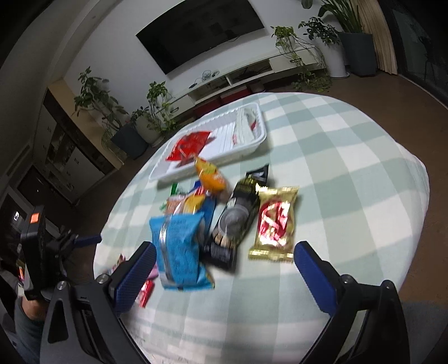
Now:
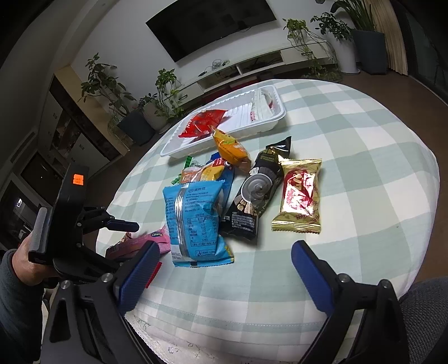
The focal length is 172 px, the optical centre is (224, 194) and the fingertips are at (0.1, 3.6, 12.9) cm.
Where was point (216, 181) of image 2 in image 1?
[196, 214]
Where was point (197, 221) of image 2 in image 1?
[179, 252]
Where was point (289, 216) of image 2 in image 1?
[263, 247]
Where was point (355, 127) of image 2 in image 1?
[337, 146]
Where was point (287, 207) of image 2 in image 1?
[261, 238]
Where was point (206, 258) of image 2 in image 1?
[189, 284]
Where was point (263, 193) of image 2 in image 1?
[239, 225]
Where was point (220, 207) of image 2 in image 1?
[201, 237]
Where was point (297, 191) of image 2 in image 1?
[271, 222]
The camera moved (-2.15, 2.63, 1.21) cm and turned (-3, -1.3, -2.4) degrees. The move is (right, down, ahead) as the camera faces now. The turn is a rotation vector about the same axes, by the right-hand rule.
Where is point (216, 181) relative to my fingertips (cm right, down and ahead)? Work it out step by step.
Same point in image 1: (196, 214)
Lens distortion: small
Corrected for the turn = (196, 214) rotated by (3, 1.3, 2.4) degrees = (199, 204)
Shift in y = 204 - 181 = 23 px
Pixels from centre = 204 - 194 = 10 px
Depth = (focal length · move down - pixels from centre · move ahead) / shift = (172 · 2.63 - 10 · 1.21) / 23 = (452.36 - 12.1) / 23 = 440.26 / 23 = 19.1 cm
Right of the camera = (x - centre x) · depth / focal length = (216 - 224) · 19.1 / 172 = -0.9 cm
Down from the camera = (y - centre y) · depth / focal length = (181 - 194) · 19.1 / 172 = -1.4 cm
From the fingertips = (right, down, depth) - fingertips = (-0.9, -1.4, 19.1) - (0.1, 3.6, 12.9) = (-1.0, -5.0, 6.2) cm
Would closing now pinch that exact spot? no
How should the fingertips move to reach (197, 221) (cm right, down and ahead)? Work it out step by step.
Same point in image 1: (179, 252)
Lens distortion: too large to triangulate
Depth ≈ 17.5 cm
Right of the camera = (x - centre x) · depth / focal length = (197 - 224) · 17.5 / 172 = -2.7 cm
Down from the camera = (y - centre y) · depth / focal length = (221 - 194) · 17.5 / 172 = 2.7 cm
From the fingertips = (right, down, depth) - fingertips = (-2.7, 2.7, 17.5) - (0.1, 3.6, 12.9) = (-2.8, -0.9, 4.6) cm
Would closing now pinch that exact spot? no
